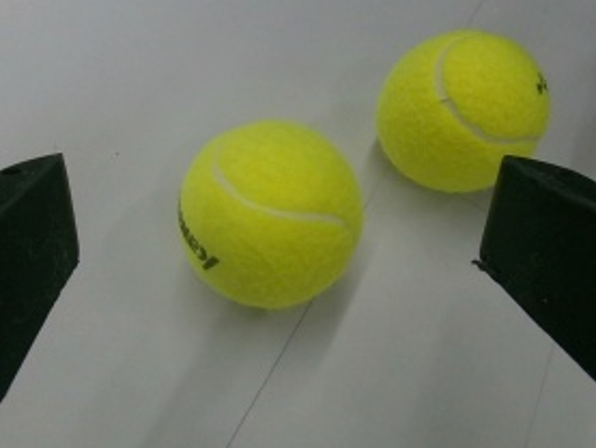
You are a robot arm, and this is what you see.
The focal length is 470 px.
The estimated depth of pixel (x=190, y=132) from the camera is 0.22 m.
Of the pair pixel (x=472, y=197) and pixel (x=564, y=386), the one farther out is pixel (x=472, y=197).
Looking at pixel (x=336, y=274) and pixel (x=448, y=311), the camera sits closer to pixel (x=336, y=274).
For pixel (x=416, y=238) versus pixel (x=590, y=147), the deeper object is pixel (x=590, y=147).
